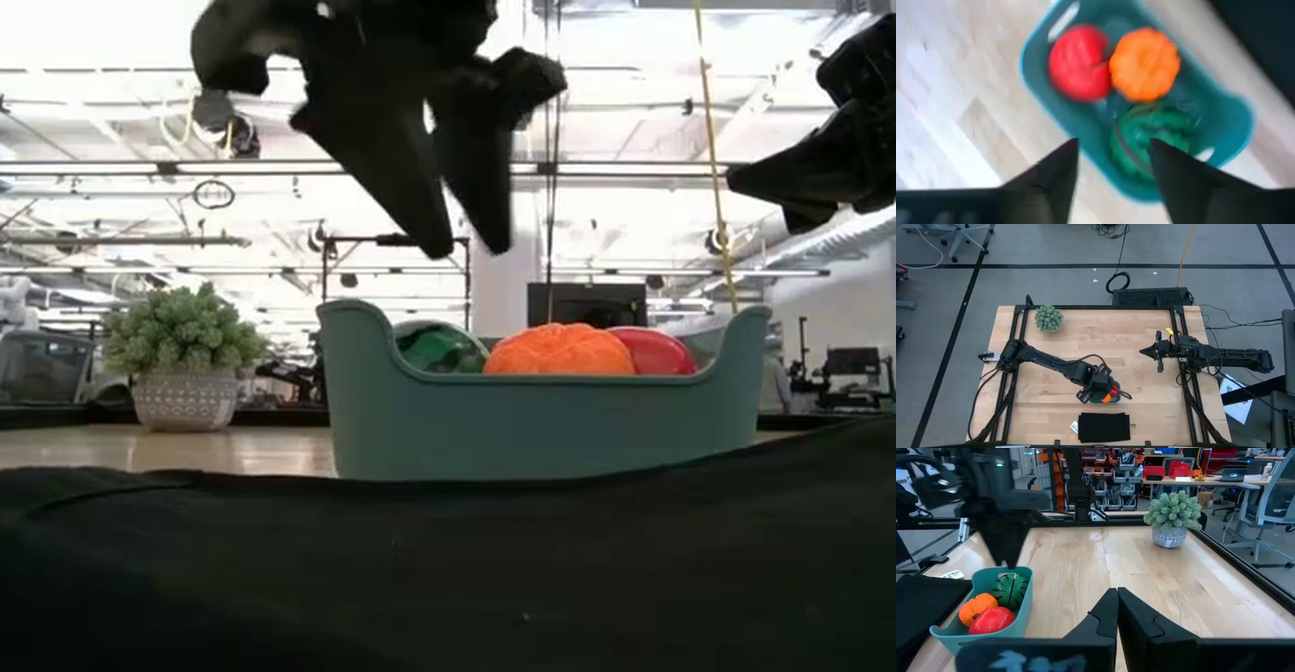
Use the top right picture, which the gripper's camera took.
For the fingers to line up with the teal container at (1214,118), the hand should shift 8.1 cm right.
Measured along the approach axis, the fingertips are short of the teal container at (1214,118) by 4.9 cm.
